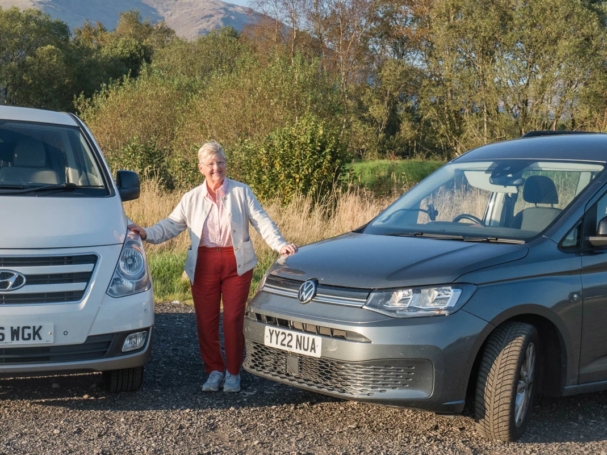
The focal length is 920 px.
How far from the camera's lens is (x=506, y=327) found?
17.1ft

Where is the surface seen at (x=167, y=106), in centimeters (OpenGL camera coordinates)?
(-465, 414, -3169)

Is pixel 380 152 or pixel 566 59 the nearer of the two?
pixel 566 59

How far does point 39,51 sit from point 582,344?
2172 inches

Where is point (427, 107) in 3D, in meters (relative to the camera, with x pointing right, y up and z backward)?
(6.68, 6.45, -49.10)

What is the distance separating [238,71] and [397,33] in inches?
1283

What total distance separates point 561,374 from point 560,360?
9 cm

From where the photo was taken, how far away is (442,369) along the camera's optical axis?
498 cm

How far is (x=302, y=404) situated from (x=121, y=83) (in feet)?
105

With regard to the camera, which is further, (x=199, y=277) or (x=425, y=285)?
(x=199, y=277)

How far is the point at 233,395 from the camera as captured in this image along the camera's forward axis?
6.43 meters

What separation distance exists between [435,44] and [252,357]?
43834 mm

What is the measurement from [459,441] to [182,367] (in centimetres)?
268

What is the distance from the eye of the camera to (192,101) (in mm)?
26950

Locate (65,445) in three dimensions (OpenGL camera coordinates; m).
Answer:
(-1.33, -1.22, -5.17)

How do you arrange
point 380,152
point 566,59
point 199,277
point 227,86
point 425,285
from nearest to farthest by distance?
point 425,285 < point 199,277 < point 227,86 < point 566,59 < point 380,152

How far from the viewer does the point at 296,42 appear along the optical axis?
199 ft

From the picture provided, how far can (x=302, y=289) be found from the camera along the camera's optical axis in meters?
5.50

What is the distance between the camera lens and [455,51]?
4578 centimetres

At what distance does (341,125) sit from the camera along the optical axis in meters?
24.9

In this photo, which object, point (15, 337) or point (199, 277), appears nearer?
point (15, 337)

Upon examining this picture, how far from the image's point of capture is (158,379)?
684 centimetres

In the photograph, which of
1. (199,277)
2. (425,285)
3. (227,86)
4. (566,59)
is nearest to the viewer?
(425,285)
